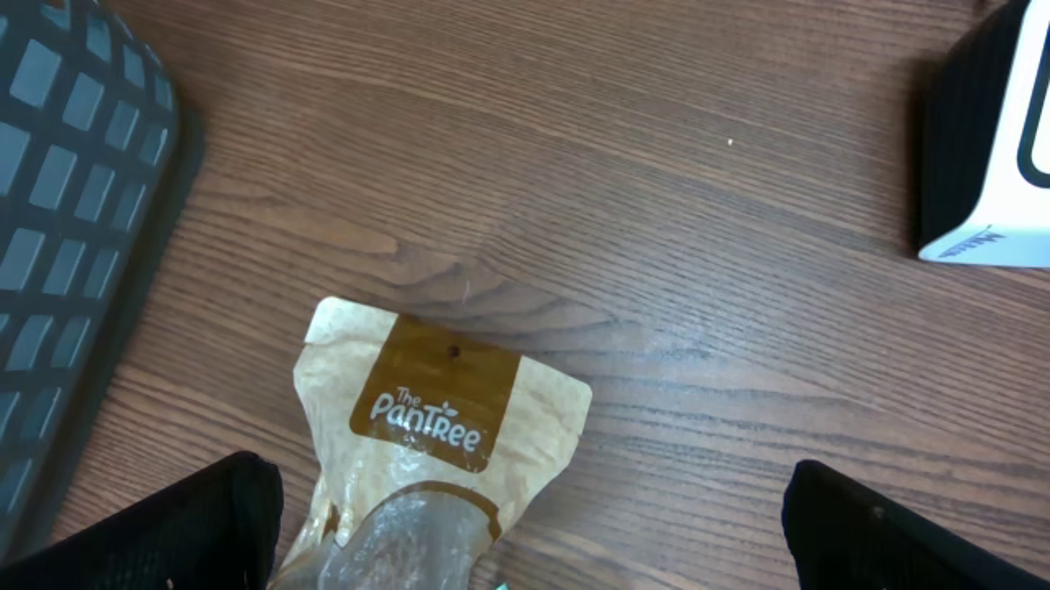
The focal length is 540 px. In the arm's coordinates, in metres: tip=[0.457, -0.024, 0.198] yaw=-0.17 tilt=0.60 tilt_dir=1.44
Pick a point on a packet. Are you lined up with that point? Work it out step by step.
Packet: at (447, 418)
Where the gripper would land, going straight down: (533, 413)
Error right in the picture ≈ -0.040 m
Error up in the picture ≈ -0.001 m
Picture right, in the arm's axes = (cos(yaw), sin(yaw)) = (cos(-0.17), sin(-0.17)) = (0.986, -0.169)
Picture up, in the arm's axes = (-sin(yaw), cos(yaw)) = (0.169, 0.986)
Move = error right × picture right + error up × picture up = -0.040 × (0.986, -0.169) + (-0.001) × (0.169, 0.986) = (-0.040, 0.006) m
New position = tip + move = (0.457, -0.024) + (-0.040, 0.006) = (0.417, -0.018) m
Distance to move = √((-0.040)² + 0.006²) = 0.040 m
Lined up (within 0.02 m)? 0.040 ≥ 0.02, so no
